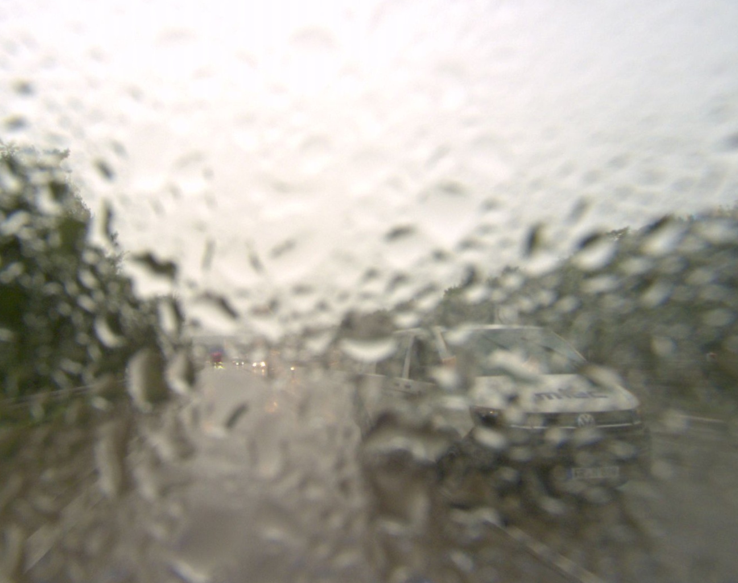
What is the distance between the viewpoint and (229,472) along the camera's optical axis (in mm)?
7044

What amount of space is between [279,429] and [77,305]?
21.9 meters

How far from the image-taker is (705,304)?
48.8 meters

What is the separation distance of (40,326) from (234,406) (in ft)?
36.2

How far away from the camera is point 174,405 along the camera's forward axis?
1768 cm

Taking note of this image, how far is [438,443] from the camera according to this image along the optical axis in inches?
256

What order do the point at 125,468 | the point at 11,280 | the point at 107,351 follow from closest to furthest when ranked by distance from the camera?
the point at 125,468
the point at 11,280
the point at 107,351

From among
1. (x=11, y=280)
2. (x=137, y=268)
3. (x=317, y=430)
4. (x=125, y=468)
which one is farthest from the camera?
(x=137, y=268)

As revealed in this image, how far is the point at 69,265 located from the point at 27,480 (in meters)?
16.7

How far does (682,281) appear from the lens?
53.6m

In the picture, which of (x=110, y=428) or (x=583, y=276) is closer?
(x=110, y=428)

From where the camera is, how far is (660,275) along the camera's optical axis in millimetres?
55453

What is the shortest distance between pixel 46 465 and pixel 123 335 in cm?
3374

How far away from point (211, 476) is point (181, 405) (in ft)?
39.3

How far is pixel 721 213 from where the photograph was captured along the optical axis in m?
55.0

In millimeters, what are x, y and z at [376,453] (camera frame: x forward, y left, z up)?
(8224, -38, -2565)

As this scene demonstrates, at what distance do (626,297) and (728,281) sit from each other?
39.8 ft

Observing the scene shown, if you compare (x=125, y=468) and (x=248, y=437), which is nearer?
(x=125, y=468)

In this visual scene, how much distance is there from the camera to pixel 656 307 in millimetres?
52051

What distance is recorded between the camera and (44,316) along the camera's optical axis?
889 inches

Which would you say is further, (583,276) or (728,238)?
(583,276)

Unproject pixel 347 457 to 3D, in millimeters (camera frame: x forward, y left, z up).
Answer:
(8241, 405, -2664)

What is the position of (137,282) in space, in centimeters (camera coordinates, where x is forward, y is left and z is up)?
(4723, 2268, 109)
